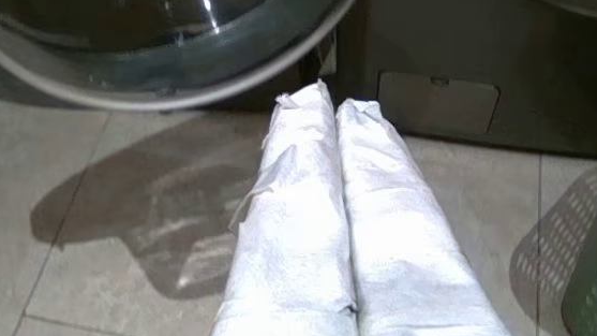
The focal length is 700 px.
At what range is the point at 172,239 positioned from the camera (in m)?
1.003

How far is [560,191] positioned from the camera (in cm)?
103.3

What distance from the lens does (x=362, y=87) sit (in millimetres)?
1001

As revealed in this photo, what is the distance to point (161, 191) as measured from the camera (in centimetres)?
104.9

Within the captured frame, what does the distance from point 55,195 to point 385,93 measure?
1.706 feet

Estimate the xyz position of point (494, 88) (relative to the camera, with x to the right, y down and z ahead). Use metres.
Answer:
(0.266, -0.110, 0.961)

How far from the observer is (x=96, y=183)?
3.470 ft

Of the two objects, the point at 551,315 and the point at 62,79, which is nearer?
the point at 62,79

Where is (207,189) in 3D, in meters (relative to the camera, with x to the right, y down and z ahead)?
(-0.141, 0.031, 1.048)

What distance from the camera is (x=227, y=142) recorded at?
1.094m

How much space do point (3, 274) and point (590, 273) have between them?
2.530ft

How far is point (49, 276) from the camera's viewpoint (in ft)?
3.193

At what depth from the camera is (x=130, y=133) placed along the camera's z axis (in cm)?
110.8

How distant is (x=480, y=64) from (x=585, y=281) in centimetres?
30.4

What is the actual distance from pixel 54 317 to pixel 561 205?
2.408 feet

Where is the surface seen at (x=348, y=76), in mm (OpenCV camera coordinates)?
(69, -132, 1000)

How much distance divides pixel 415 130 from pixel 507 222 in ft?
0.622

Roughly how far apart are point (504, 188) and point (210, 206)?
43.6 centimetres

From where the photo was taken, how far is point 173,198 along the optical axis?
104.1cm
